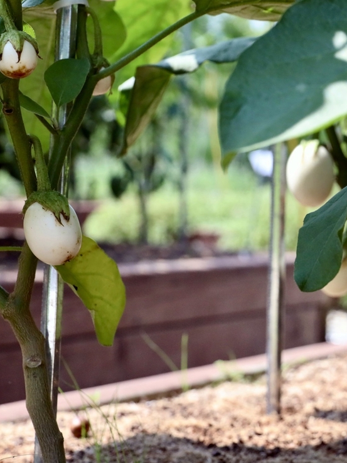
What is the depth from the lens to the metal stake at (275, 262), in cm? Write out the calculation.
Edges: (279, 142), (272, 414)
True span parallel to the image plane ≈ 24.6 cm
Span in the image = sqrt((279 - 272)^2 + (414 - 142)^2) = 272 px
Focal length ≈ 1660 px
Depth = focal length * true span / span in the image = 1660 * 24.6 / 272 = 150.1 cm
